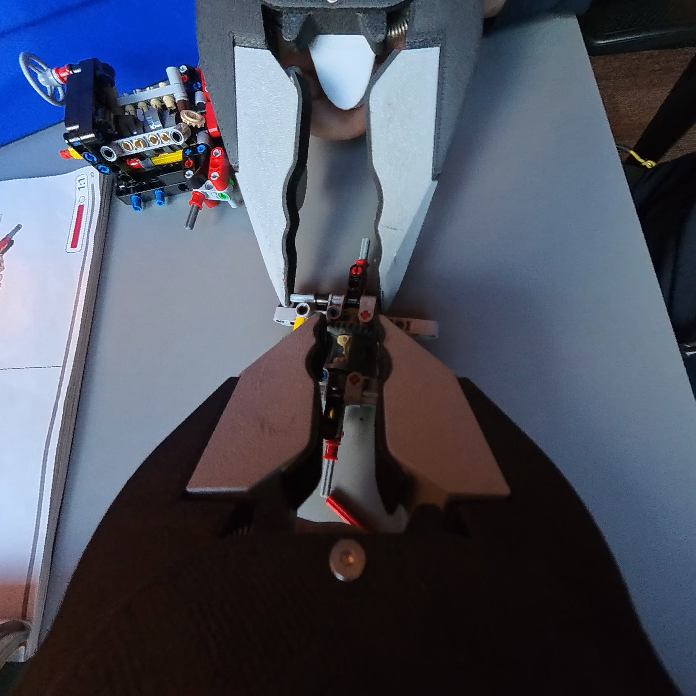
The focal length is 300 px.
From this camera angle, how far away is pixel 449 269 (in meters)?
0.18

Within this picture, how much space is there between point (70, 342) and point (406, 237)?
0.644ft

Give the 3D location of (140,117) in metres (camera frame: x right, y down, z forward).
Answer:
(-0.126, -0.141, 0.187)

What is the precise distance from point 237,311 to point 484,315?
0.467ft

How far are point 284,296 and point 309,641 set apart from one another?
13.7 centimetres

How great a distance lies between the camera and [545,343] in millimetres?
164

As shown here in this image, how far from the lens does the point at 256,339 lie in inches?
6.95

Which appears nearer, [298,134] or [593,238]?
[298,134]

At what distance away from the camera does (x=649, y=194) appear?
0.907 ft

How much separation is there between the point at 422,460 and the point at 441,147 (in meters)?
0.12

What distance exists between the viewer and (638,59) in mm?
1033

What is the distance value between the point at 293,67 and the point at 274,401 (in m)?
0.14

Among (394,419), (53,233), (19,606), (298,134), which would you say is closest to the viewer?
(394,419)

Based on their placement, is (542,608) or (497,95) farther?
(497,95)

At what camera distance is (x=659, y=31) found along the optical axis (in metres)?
0.24

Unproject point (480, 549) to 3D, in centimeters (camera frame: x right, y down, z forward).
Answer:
(2.2, 3.4, 5.1)

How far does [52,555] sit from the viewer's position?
158 mm

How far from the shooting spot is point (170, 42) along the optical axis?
0.21 meters

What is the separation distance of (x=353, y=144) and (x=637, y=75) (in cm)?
150.8

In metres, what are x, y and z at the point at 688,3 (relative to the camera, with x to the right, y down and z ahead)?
(0.268, -0.272, 0.235)

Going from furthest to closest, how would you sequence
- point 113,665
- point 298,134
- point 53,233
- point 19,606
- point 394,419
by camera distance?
point 53,233, point 19,606, point 298,134, point 394,419, point 113,665

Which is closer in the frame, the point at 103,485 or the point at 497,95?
the point at 103,485

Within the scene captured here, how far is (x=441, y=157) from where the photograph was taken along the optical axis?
0.12 metres
